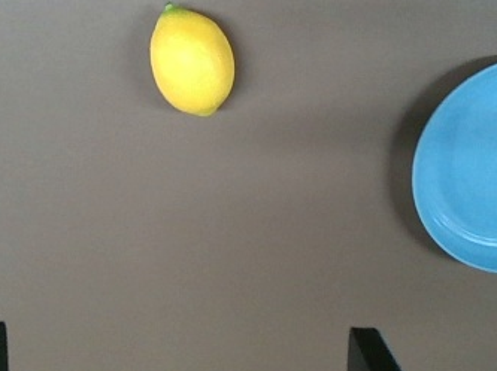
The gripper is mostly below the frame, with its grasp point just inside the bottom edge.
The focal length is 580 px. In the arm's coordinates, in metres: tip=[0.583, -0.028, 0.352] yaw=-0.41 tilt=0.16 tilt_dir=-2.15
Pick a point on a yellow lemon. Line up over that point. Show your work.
Yellow lemon: pixel (191, 55)
Spot straight below the gripper: (213, 110)
Error right in the picture: about -0.013 m
Error up in the picture: about 0.054 m
Picture right, in the arm's axes = (cos(yaw), sin(yaw)) = (cos(-0.41), sin(-0.41)) = (0.917, -0.399)
Picture up, in the arm's axes = (-sin(yaw), cos(yaw)) = (0.399, 0.917)
Move = error right * picture right + error up * picture up = -0.013 * (0.917, -0.399) + 0.054 * (0.399, 0.917) = (0.010, 0.055) m
New position = tip + move = (0.583, -0.028) + (0.010, 0.055) = (0.593, 0.027) m
Length of the move = sqrt(0.010^2 + 0.055^2) = 0.056 m
Lined up before the move (within 0.02 m)? 0.056 >= 0.02, so no
